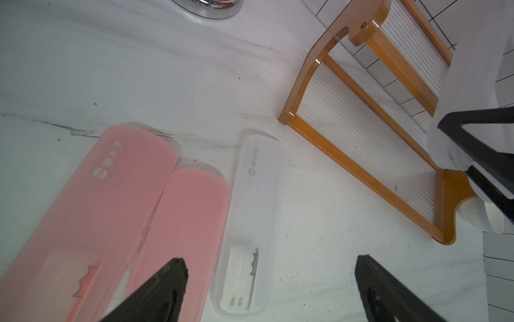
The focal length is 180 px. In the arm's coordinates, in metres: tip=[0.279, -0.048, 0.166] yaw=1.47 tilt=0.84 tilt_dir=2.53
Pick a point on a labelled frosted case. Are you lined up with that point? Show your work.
Labelled frosted case: pixel (243, 275)
Where the gripper would land if lowered straight down: (208, 233)
Offset right in the picture: about 0.049 m
Offset up in the picture: about -0.051 m
Picture right, in the arm's axes = (cos(yaw), sin(yaw)) = (cos(1.47), sin(1.47)) = (0.101, 0.995)
Picture up, in the arm's axes = (-sin(yaw), cos(yaw)) = (-0.995, 0.101)
Move = offset right * picture right + offset up * picture up = 0.049 * (0.101, 0.995) + (-0.051) * (-0.995, 0.101) = (0.056, 0.044) m
New position = tip + move = (0.279, -0.048) + (0.056, 0.044) = (0.335, -0.004) m
Distance to move = sqrt(0.056^2 + 0.044^2) = 0.071 m
Lined up (within 0.02 m)? 0.071 >= 0.02, so no
